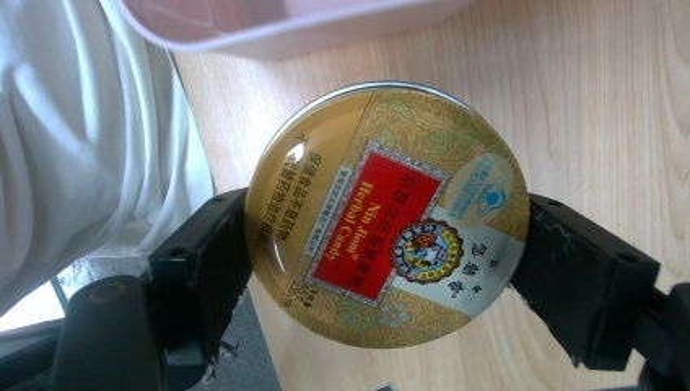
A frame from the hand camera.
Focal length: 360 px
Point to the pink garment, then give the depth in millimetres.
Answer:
This photo doesn't show any pink garment.
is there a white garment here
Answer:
Yep.
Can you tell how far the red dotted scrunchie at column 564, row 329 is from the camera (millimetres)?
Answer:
The camera can't see the red dotted scrunchie from here.
